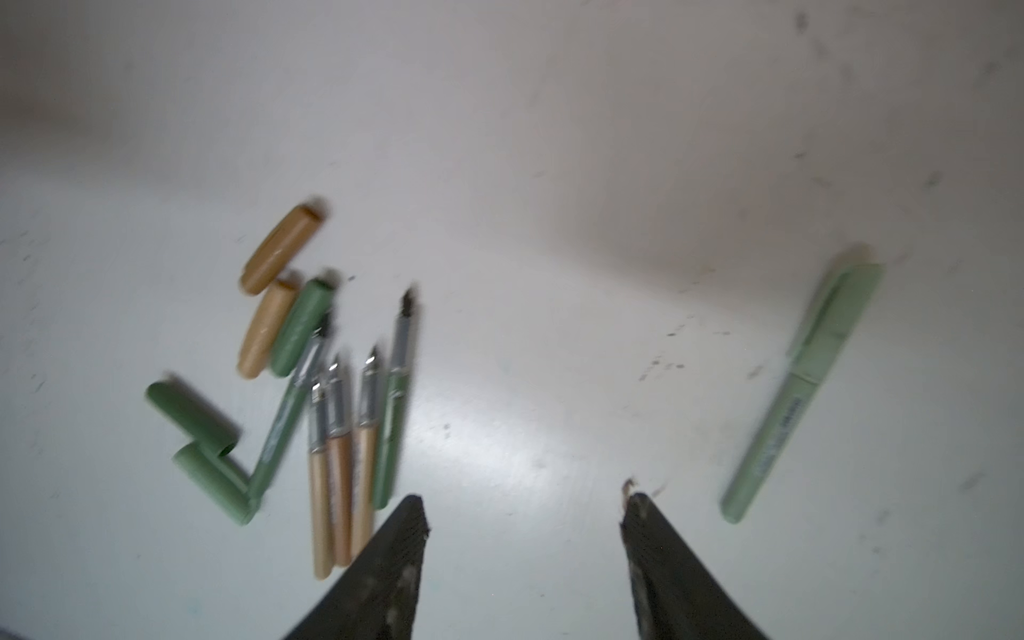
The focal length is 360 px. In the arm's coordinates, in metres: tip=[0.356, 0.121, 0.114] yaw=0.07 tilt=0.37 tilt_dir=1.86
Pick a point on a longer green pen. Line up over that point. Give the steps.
Longer green pen: at (396, 394)
Going straight down, the gripper lands at: (537, 386)
Error right in the image ≈ -0.078 m
Error up in the image ≈ -0.004 m
Image right, in the arm's axes = (cos(yaw), sin(yaw)) = (cos(0.07), sin(0.07)) = (0.998, 0.070)
Image up, in the arm's axes = (-sin(yaw), cos(yaw)) = (-0.070, 0.998)
Move = error right × image right + error up × image up = -0.078 × (0.998, 0.070) + (-0.004) × (-0.070, 0.998) = (-0.078, -0.009) m
Goal = tip + move = (0.356, 0.121) + (-0.078, -0.009) = (0.278, 0.112) m
Length of the move = √((-0.078)² + (-0.009)²) = 0.079 m
Lined up before moving (within 0.02 m)? 0.079 ≥ 0.02, so no
